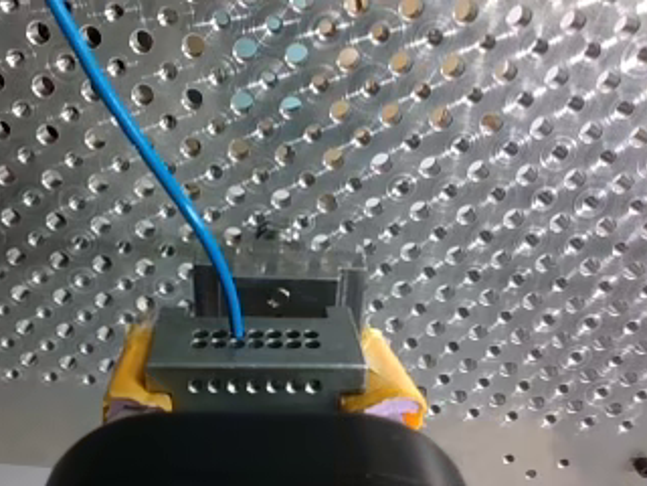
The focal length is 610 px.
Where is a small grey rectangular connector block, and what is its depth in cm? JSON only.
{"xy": [284, 369], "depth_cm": 11.3}
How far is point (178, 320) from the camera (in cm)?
12.8
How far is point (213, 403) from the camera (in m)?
0.115
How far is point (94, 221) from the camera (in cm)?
27.8
